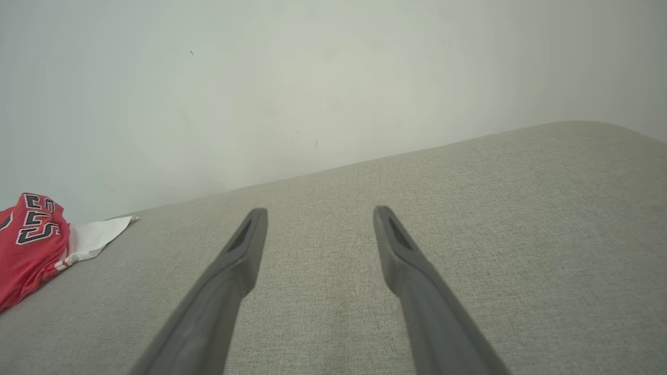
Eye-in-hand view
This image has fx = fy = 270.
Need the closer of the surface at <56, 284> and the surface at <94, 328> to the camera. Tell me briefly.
The surface at <94, 328>, it seems.
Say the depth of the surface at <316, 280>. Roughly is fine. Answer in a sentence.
It's 0.23 m away.
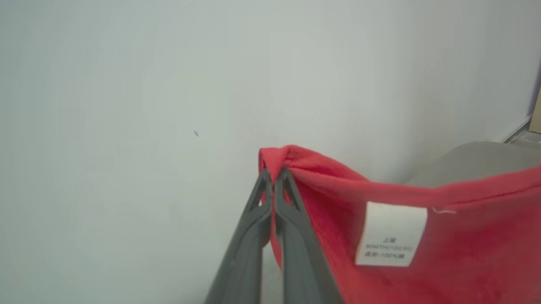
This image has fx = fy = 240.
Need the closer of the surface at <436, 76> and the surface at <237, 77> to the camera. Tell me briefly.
The surface at <237, 77>, it seems.
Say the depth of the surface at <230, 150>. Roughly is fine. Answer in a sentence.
It's 0.42 m away.
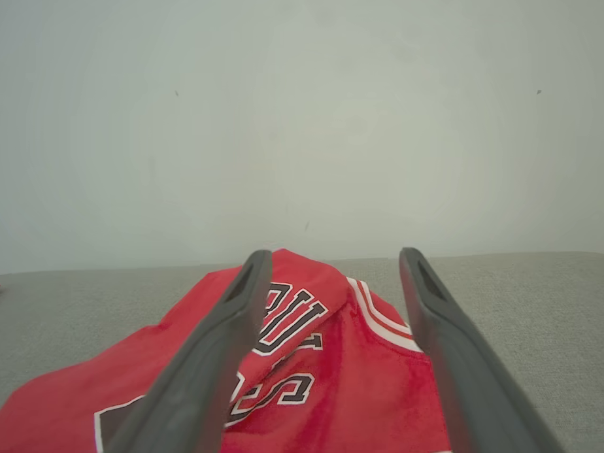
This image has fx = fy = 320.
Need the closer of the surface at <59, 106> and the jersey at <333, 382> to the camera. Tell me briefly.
The jersey at <333, 382>, it seems.
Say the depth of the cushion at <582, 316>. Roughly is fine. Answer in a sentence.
It's 0.26 m away.
